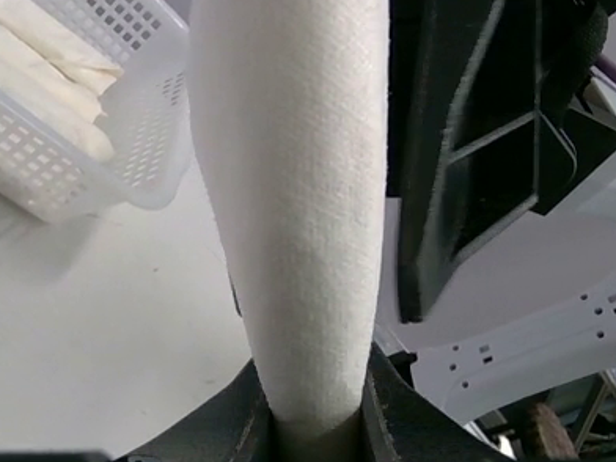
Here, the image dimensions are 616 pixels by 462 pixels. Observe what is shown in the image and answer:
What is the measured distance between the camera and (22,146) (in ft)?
1.335

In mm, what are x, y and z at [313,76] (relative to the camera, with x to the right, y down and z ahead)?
(1, -20, 81)

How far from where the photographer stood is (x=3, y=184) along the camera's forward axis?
0.446 m

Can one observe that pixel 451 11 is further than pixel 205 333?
No

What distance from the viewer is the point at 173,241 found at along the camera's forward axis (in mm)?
599

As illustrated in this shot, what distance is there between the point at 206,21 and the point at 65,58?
20.61 inches

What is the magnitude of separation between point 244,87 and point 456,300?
0.794 meters

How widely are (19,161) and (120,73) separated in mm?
203

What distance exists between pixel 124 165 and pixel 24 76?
4.16 inches

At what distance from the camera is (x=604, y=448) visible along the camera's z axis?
2.488 m

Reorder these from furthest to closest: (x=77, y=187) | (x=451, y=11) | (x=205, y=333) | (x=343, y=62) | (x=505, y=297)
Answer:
1. (x=505, y=297)
2. (x=205, y=333)
3. (x=77, y=187)
4. (x=451, y=11)
5. (x=343, y=62)

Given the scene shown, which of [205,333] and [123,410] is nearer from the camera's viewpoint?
[123,410]

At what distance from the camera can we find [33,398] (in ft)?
1.302

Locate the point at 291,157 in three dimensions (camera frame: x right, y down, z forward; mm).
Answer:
(-2, -10, 83)

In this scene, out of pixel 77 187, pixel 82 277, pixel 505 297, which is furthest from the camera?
pixel 505 297

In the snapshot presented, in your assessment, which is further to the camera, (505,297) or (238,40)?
(505,297)

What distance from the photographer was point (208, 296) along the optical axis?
1.958 ft

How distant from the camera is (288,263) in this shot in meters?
0.088

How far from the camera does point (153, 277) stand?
1.800 feet

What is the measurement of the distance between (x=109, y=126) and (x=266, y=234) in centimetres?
51.4

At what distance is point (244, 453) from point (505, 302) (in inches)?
31.79

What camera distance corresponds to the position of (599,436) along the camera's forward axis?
2538mm

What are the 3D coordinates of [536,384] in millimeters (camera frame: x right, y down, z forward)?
(180, 121, 473)
